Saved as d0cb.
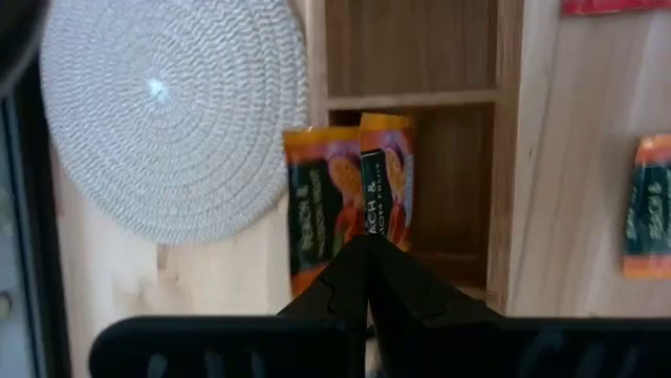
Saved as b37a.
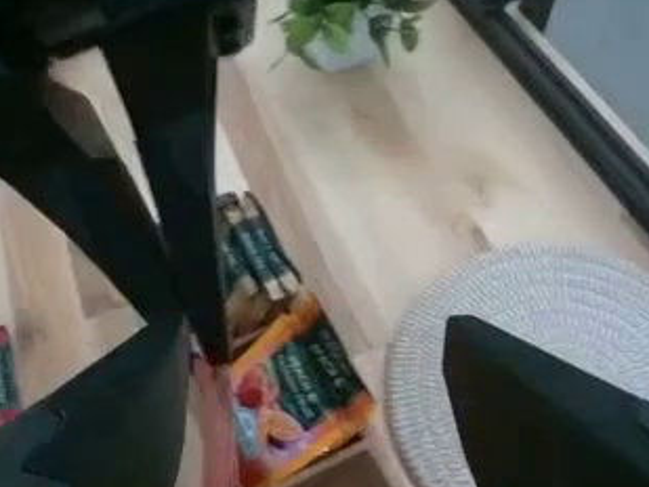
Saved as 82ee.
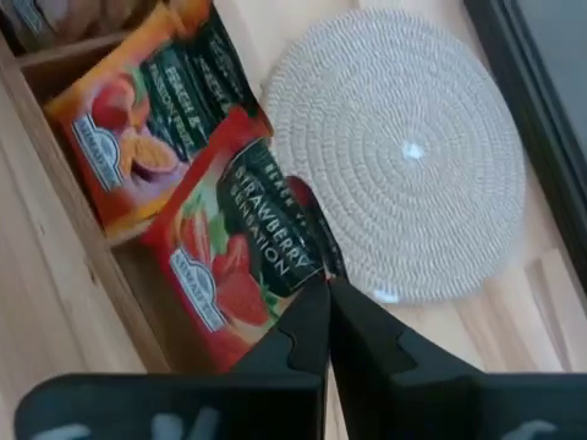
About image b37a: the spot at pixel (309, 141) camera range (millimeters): 503
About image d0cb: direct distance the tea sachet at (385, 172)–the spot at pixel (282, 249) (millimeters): 96
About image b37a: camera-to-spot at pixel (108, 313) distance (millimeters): 423
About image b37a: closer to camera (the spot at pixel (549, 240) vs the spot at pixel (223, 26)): spot at pixel (223, 26)
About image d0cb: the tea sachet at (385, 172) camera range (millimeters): 142
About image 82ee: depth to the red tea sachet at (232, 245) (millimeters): 132
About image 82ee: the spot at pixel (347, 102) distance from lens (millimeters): 246
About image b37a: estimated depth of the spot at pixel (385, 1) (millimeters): 467
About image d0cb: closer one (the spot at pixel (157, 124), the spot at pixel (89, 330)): spot at pixel (157, 124)
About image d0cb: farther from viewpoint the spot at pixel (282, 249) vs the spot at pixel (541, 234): spot at pixel (282, 249)
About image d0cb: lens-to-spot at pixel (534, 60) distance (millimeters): 156
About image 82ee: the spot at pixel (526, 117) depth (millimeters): 295
